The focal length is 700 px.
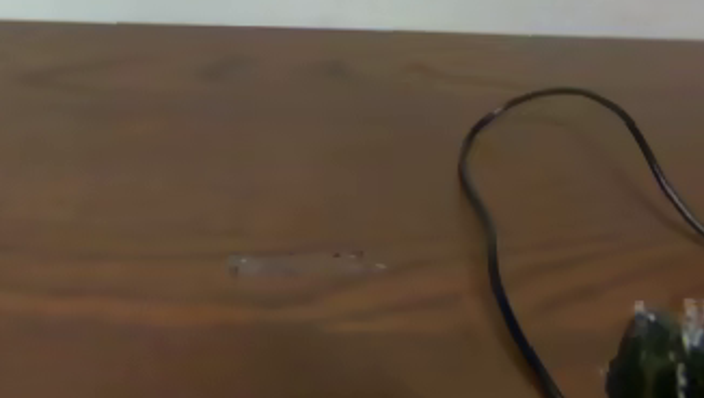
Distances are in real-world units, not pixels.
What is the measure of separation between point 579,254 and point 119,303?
0.811ft

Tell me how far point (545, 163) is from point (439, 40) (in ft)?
0.650

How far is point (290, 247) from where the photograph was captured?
0.378 metres

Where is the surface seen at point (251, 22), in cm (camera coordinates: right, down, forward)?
(-9.0, -15.6, 60.7)

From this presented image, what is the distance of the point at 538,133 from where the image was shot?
513 mm

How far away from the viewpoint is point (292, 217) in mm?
399

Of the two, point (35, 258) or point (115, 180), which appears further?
point (115, 180)

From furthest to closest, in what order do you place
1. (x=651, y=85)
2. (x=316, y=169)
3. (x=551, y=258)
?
(x=651, y=85) → (x=316, y=169) → (x=551, y=258)

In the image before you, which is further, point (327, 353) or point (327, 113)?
point (327, 113)

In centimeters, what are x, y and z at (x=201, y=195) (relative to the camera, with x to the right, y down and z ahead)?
(-8.8, -0.2, 40.4)

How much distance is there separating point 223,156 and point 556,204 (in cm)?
20.4

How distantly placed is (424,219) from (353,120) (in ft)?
0.374

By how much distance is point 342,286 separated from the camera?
0.359 meters

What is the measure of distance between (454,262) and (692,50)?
417mm

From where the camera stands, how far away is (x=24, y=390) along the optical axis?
0.282m

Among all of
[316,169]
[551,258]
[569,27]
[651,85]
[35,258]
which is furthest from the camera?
[569,27]

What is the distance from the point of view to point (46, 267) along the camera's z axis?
0.338m

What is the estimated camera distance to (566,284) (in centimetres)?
38.6

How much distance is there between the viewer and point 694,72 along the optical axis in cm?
63.6

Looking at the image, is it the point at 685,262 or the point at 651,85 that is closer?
the point at 685,262

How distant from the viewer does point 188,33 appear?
581mm

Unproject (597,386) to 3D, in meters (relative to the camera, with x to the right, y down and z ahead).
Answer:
(0.105, 0.081, 0.333)

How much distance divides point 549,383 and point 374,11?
39.1 centimetres
